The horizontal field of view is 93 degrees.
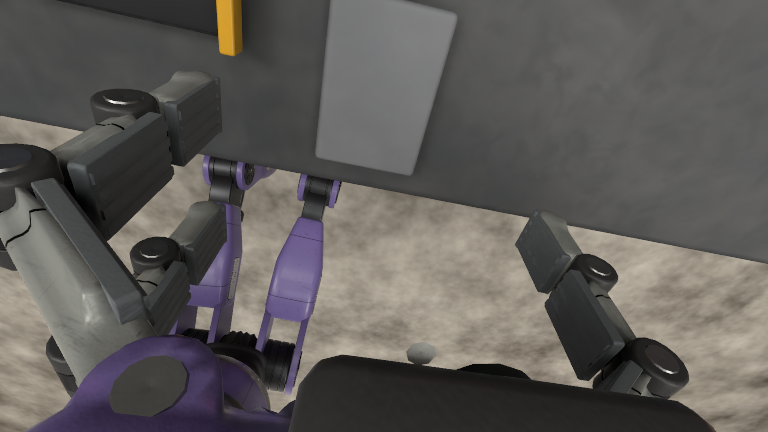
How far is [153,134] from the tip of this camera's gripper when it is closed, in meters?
0.085

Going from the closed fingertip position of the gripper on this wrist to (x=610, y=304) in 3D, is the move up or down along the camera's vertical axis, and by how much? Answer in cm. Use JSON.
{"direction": "down", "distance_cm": 3.5}

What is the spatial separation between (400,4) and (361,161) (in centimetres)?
11.1

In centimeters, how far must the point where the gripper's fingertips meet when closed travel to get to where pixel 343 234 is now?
140.7

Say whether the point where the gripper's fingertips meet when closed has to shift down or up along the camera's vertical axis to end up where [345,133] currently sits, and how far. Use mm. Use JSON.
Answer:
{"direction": "up", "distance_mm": 55}

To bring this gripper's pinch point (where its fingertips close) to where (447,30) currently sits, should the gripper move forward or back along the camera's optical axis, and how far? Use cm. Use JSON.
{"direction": "forward", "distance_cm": 7.5}

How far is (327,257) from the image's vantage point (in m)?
1.632

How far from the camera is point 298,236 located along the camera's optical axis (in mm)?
796

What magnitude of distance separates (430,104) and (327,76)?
0.242 ft

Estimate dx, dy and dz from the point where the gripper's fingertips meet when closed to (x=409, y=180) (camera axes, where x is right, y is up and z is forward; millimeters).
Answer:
(22, 23, 151)

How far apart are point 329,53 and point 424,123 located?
81 mm

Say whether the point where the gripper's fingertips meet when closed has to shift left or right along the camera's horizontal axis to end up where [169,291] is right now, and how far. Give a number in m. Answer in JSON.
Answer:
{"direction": "left", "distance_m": 0.068}

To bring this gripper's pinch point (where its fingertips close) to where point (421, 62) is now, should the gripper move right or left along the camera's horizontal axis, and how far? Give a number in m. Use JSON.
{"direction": "right", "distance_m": 0.026}

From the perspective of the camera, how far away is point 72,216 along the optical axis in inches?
2.40

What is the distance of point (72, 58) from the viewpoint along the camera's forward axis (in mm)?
255

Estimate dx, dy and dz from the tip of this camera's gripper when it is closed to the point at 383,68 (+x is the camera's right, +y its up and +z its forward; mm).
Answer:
(1, 92, 90)

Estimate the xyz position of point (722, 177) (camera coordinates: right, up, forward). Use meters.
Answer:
(0.272, 0.031, 0.293)

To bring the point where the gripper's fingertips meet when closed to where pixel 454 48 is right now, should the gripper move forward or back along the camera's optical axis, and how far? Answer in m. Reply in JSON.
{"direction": "forward", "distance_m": 0.089}

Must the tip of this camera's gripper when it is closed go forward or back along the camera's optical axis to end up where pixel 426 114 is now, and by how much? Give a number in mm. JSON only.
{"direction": "forward", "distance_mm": 108}

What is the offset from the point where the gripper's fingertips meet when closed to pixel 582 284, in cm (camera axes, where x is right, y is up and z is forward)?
(6.7, -3.0, -3.4)
